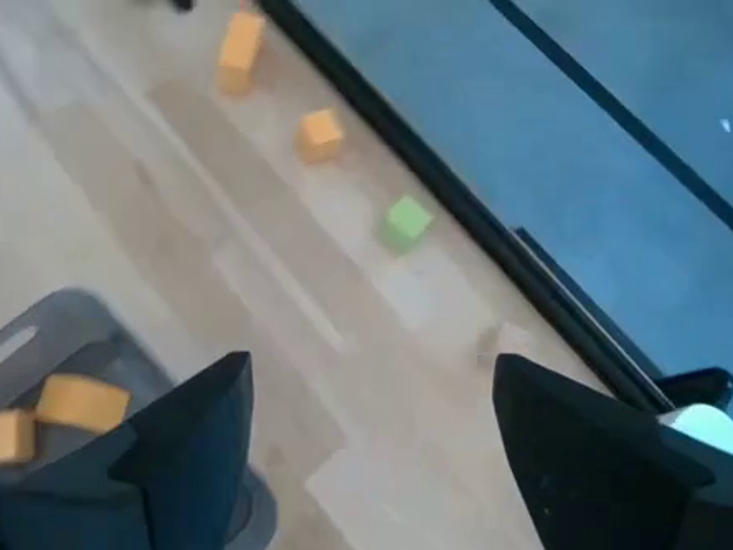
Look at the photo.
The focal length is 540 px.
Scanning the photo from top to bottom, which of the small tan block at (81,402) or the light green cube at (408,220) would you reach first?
The light green cube
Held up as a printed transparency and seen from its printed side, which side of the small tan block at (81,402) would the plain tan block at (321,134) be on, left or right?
Right
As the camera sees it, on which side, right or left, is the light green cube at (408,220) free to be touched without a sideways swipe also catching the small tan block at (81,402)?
Right
